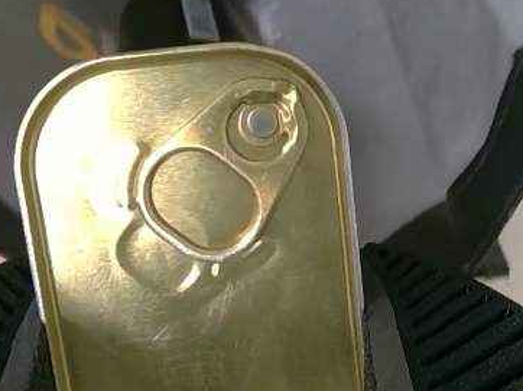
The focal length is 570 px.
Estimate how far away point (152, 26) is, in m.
0.259
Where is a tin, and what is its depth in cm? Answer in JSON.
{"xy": [218, 380], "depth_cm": 9.6}
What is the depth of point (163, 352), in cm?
9.5
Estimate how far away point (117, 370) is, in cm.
9.5
